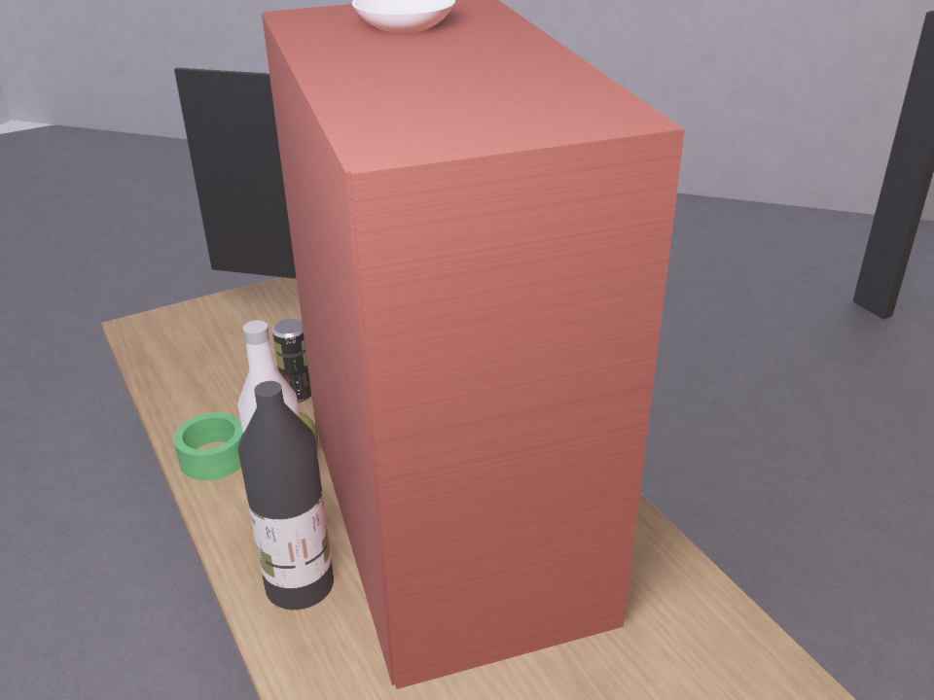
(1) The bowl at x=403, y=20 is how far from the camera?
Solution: 100 cm
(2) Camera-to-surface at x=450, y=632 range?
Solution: 104 cm
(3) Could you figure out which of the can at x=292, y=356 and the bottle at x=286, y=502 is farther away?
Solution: the can
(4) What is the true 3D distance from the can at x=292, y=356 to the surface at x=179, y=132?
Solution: 378 cm
